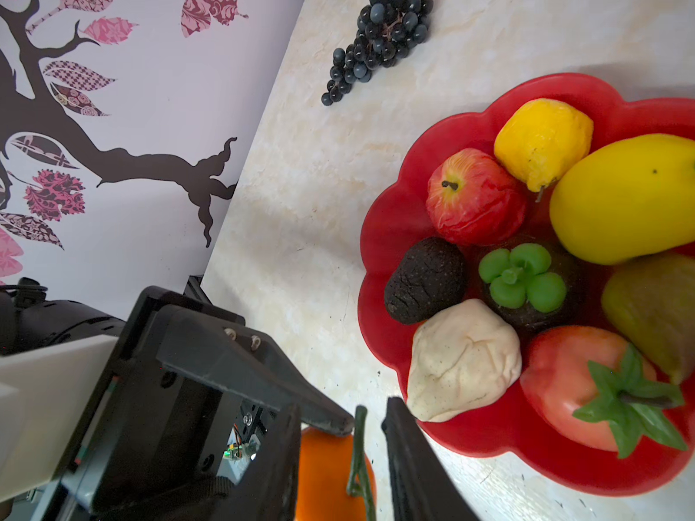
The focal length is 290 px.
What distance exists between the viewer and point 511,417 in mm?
200

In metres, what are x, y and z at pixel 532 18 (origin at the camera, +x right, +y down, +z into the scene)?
(0.178, -0.218, 0.277)

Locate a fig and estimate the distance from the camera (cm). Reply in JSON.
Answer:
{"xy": [675, 315], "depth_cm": 13.8}

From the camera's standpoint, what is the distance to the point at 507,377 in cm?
19.8

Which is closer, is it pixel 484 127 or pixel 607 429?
pixel 607 429

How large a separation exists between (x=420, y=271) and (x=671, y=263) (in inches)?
5.20

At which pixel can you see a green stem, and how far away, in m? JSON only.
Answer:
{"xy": [359, 450], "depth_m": 0.111}

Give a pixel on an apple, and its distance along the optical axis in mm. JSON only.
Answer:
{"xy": [474, 196], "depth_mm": 211}

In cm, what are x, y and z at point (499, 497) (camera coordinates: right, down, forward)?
(11.4, 16.5, 22.7)

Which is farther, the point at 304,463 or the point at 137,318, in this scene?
the point at 137,318

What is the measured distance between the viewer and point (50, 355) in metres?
0.102

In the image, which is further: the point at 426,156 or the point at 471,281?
the point at 426,156

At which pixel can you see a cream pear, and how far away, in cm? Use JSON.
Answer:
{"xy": [464, 361], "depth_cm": 19.4}

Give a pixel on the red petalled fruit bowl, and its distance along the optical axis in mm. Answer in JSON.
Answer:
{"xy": [613, 469], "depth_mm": 157}

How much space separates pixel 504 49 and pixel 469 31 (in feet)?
0.180

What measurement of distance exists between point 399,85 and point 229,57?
1.419 ft

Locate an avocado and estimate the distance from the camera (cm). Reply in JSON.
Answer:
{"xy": [426, 279], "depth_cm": 22.7}

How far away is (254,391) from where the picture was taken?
0.112 metres

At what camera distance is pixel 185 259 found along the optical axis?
26.77 inches

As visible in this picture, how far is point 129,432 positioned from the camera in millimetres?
114

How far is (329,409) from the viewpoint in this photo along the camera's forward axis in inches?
4.52

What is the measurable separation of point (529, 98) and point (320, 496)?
267mm

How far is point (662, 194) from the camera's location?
0.455 feet
